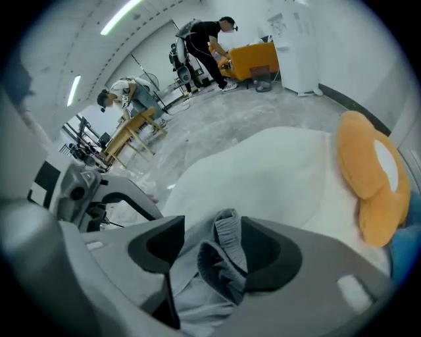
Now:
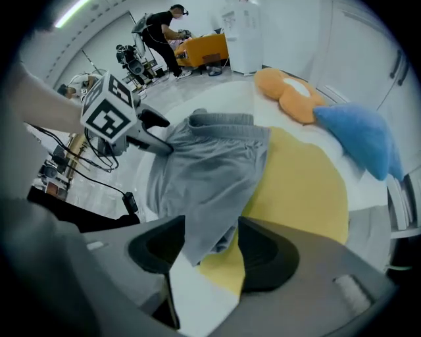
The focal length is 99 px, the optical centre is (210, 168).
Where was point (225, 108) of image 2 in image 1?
[273, 209]
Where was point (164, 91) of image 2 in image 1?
[208, 104]
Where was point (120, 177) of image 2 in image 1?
[147, 192]
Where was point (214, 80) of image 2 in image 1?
[262, 99]
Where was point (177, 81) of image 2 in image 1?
[222, 94]
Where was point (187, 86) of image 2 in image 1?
[232, 103]
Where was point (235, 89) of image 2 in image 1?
[301, 153]
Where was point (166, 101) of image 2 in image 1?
[207, 118]
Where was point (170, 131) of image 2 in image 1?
hidden
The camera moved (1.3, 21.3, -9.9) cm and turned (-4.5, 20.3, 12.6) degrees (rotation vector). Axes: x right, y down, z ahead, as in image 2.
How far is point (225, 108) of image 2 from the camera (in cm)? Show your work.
Match in image 1: (273, 209)
Lens distortion: too large to triangulate
Estimated depth ~ 26.8 cm
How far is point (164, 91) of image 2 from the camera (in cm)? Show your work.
Match in image 1: (208, 104)
Lens distortion: too large to triangulate
Estimated depth ~ 116.5 cm
